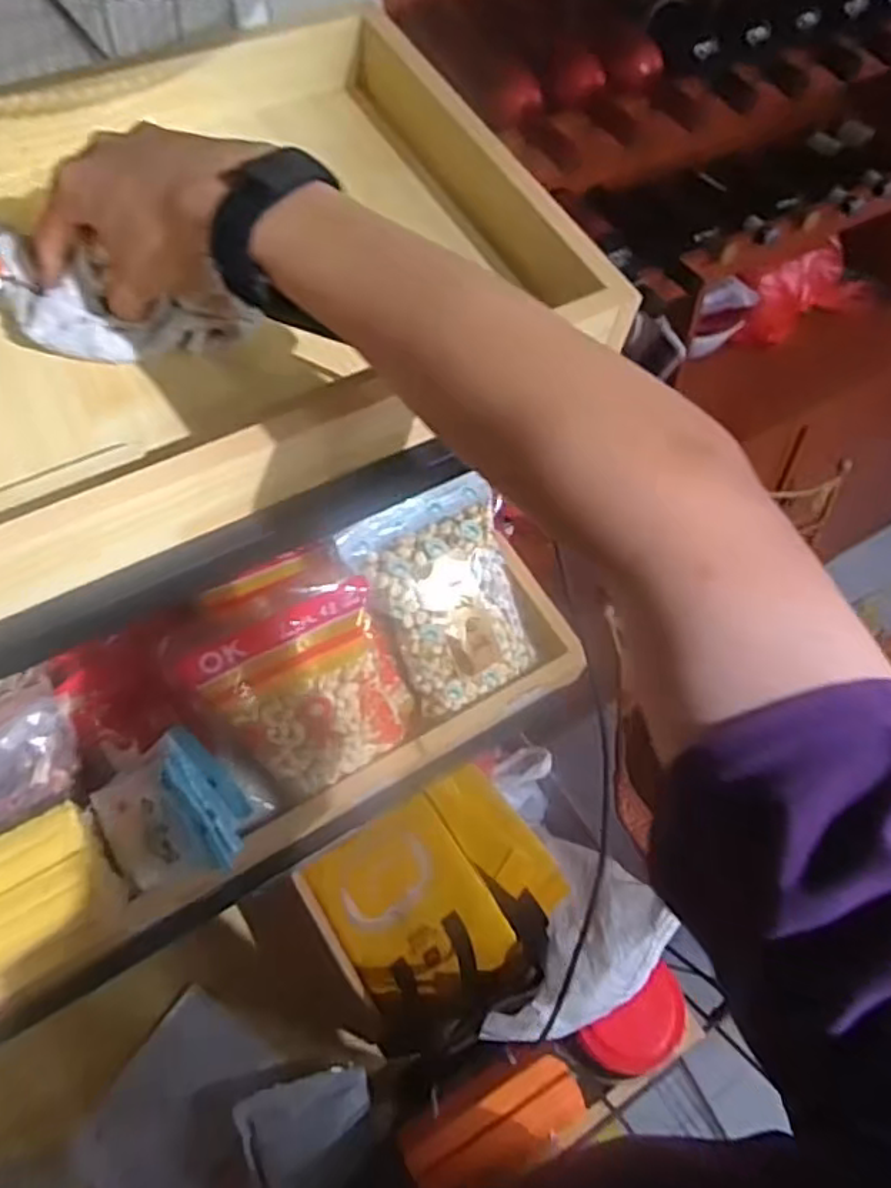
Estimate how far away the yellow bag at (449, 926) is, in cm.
85.4
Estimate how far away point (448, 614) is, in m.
0.698
